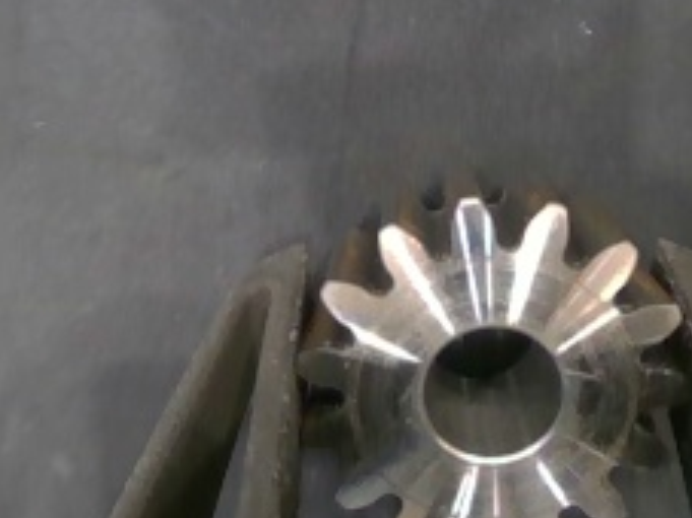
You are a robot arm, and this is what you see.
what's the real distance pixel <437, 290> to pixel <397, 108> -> Approx. 3.0 centimetres.
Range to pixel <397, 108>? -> Approx. 12.6 centimetres.
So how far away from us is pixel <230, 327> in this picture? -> Approx. 10.5 centimetres.
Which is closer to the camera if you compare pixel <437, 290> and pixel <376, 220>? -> Pixel <437, 290>.
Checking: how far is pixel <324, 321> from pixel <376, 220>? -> Approx. 2.2 centimetres.
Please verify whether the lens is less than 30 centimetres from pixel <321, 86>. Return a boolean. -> True
